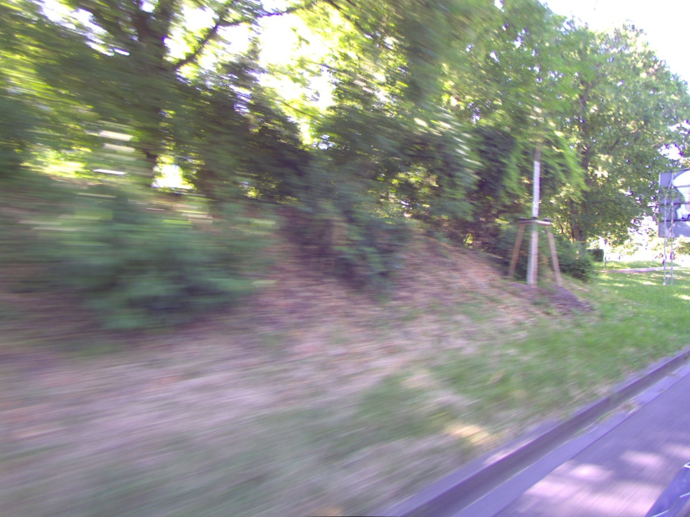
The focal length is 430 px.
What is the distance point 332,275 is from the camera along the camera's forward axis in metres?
5.52

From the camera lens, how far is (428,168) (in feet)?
27.7

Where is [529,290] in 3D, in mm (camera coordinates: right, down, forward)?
(3302, 545, 7572)

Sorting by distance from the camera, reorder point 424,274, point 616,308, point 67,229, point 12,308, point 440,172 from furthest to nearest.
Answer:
point 440,172 → point 616,308 → point 424,274 → point 12,308 → point 67,229

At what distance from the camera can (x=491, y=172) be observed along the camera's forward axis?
28.8 feet

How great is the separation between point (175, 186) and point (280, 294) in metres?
3.14

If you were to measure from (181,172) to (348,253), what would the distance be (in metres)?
2.95

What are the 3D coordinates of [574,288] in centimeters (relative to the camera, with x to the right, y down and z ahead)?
(495, 63, 911)

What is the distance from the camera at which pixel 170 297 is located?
348 cm

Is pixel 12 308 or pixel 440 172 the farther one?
pixel 440 172

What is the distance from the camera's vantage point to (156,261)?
3288mm

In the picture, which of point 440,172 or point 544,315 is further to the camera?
point 440,172

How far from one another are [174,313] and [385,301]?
2.56 metres

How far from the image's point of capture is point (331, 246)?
17.5 ft

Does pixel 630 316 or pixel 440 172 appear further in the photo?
pixel 440 172

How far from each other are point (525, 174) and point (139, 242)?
8929mm

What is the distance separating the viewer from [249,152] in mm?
7354

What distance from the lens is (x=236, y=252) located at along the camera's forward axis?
13.9 ft

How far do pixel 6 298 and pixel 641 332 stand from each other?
25.0 ft

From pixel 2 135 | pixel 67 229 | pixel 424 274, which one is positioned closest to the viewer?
pixel 67 229

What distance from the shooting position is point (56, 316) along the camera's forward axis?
3.47 metres

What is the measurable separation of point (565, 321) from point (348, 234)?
3686mm

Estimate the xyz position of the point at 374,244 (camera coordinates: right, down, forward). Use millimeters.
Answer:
(417, -193, 5879)
